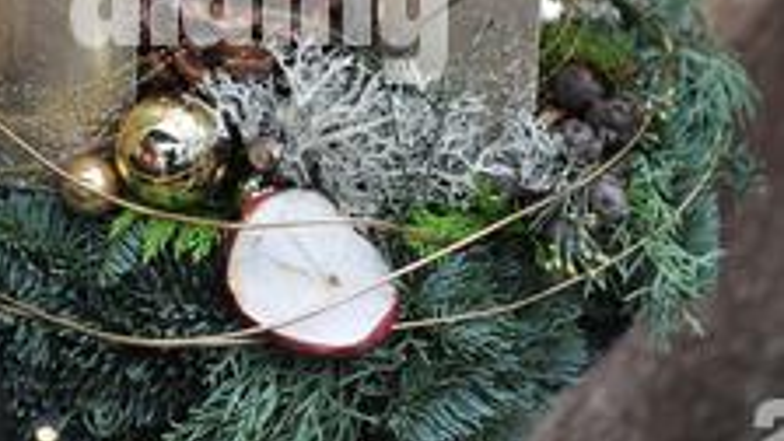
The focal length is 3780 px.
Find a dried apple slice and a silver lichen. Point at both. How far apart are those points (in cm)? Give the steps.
Dried apple slice: at (309, 278), depth ≈ 136.4 cm
Silver lichen: at (383, 134), depth ≈ 138.7 cm
Difference in the image plane ≈ 5.8 cm
Depth difference = 138.7 - 136.4 = 2.3 cm
Distance = √(difference in the image plane² + depth difference²) = √(5.8² + 2.3²) = 6.2 cm
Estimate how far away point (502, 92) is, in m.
1.41
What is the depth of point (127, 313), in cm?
136.9
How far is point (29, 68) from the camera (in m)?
1.37
